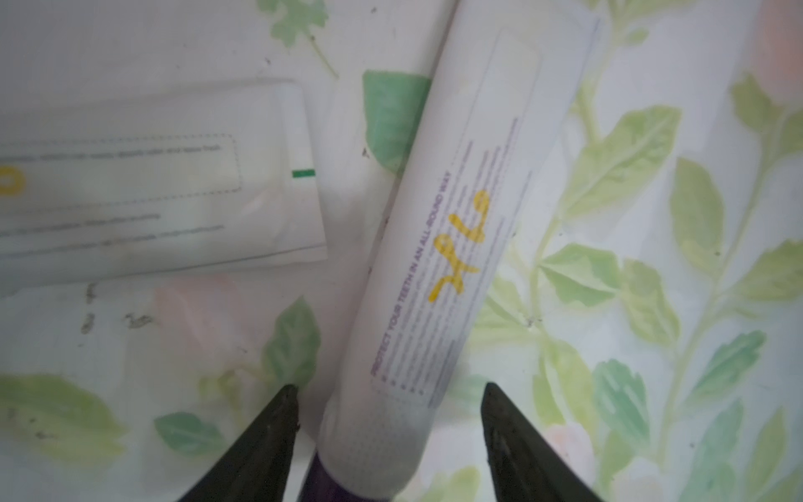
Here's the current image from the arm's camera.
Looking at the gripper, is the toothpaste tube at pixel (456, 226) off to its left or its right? The answer is right.
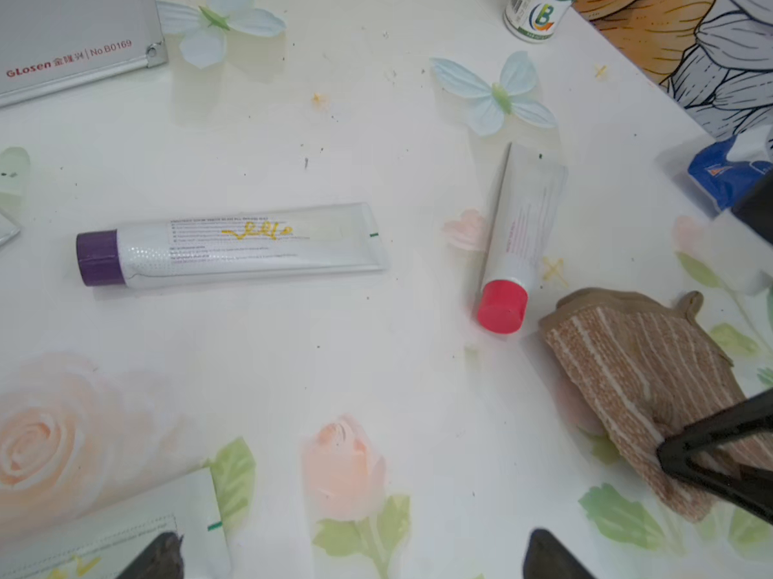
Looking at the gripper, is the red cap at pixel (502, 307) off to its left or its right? The answer is right.
